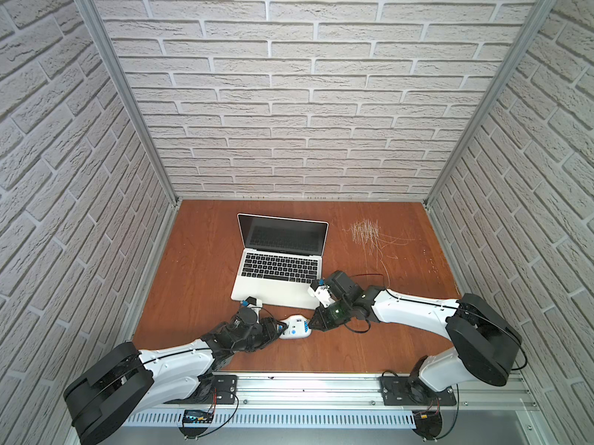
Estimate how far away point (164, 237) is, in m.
1.143
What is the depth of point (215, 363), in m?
0.629
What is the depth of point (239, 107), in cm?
93.6
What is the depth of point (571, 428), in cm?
64.7
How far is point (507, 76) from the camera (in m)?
0.821
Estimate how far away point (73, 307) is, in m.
0.690
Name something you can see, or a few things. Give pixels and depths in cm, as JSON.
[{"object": "right round black connector", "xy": [428, 424], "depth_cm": 71.2}, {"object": "left electronics board with wires", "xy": [189, 416], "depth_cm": 73.7}]
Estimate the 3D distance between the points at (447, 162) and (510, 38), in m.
0.426
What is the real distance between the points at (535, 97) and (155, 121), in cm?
118.3
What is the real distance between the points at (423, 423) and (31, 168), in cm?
112.7
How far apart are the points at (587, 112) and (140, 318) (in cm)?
132.5
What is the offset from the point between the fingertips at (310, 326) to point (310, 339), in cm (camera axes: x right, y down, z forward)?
0.3, 4.4, 0.7
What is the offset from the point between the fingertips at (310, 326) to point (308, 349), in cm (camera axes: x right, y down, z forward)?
-0.5, 6.9, -0.9
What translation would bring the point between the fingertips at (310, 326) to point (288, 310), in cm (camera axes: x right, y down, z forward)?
-6.7, -2.7, 6.8
